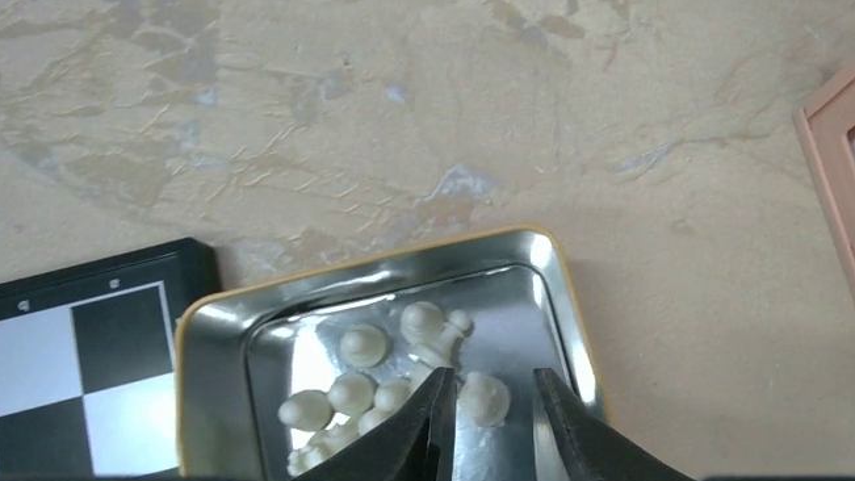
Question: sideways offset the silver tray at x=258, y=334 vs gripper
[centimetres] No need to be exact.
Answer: 9 cm to the left.

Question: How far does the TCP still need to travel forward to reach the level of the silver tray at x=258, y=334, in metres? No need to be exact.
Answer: Around 0.04 m.

